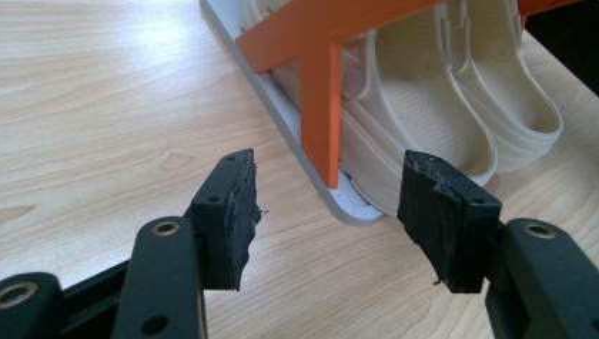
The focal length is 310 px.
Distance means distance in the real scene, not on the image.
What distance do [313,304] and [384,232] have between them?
0.239ft

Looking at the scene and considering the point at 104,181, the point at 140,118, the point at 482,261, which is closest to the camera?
the point at 482,261

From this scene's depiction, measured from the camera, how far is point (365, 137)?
188 millimetres

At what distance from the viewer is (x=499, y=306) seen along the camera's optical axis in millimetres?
70

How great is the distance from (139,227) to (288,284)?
3.45 inches

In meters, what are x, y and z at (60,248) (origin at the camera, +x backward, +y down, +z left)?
(-0.148, 0.039, 0.116)

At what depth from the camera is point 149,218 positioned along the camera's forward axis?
169 mm

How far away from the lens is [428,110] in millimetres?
221

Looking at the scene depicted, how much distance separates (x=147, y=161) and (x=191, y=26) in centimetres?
13.7

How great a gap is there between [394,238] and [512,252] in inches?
6.07

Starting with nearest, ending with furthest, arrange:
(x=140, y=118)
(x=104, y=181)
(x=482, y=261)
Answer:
(x=482, y=261)
(x=104, y=181)
(x=140, y=118)

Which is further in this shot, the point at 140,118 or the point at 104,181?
the point at 140,118

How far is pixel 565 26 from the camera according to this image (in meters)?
0.939

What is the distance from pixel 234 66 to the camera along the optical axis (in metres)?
0.249

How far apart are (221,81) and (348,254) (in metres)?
0.157

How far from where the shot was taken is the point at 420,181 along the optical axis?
0.093 metres

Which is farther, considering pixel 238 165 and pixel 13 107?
pixel 13 107

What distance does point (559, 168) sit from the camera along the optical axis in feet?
1.085

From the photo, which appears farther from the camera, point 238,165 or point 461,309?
point 461,309

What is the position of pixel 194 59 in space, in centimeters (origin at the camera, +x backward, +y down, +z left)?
(-24.0, -8.7, 8.2)

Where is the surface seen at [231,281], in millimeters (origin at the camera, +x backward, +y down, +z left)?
(-79, 29, 17)

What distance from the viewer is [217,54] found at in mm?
250

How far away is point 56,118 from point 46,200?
5.3 cm
